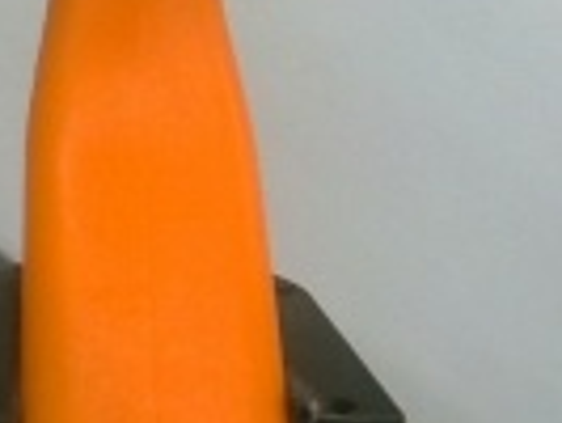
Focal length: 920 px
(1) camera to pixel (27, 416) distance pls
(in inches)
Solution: 3.0 inches
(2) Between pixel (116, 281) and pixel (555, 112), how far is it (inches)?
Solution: 8.9 inches
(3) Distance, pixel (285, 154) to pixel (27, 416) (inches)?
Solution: 7.7 inches
